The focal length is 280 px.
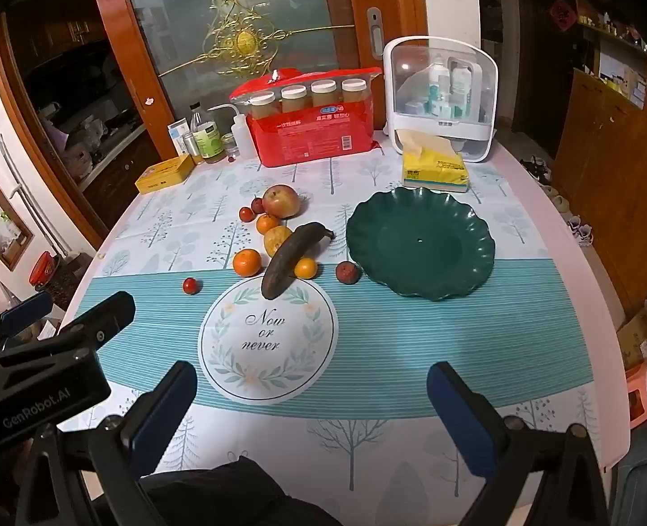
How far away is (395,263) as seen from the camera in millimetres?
402

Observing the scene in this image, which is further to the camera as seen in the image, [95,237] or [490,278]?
[95,237]

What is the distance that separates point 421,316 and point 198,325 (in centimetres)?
32.7

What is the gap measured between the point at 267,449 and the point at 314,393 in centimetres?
9.0

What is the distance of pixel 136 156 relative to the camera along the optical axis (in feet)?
4.79

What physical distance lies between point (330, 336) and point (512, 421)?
0.29 metres

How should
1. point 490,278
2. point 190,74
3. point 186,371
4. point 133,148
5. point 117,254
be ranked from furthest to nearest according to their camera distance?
point 133,148 > point 190,74 > point 117,254 > point 490,278 > point 186,371

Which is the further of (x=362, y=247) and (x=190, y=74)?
(x=190, y=74)

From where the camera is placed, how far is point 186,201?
2.053 feet

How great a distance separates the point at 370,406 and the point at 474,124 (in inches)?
23.39

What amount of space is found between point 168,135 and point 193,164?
17.8 centimetres

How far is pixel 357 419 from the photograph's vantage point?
0.27m

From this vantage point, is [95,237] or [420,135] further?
[95,237]

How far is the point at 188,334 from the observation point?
0.37m

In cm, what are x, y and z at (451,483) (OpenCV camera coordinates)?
(14.5, 23.6, 20.2)

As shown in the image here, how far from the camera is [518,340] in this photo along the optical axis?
0.30 m

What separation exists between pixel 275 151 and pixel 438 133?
1.240 ft

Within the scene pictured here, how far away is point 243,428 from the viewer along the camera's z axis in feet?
0.91

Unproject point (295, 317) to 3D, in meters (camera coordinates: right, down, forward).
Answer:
(-0.038, 0.075, 0.371)

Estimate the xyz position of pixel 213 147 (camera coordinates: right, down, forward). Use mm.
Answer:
(-318, -344, 709)

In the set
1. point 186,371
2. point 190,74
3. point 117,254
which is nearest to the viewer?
point 186,371

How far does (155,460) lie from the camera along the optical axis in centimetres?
6.4

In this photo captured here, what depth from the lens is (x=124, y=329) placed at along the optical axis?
1.284 feet
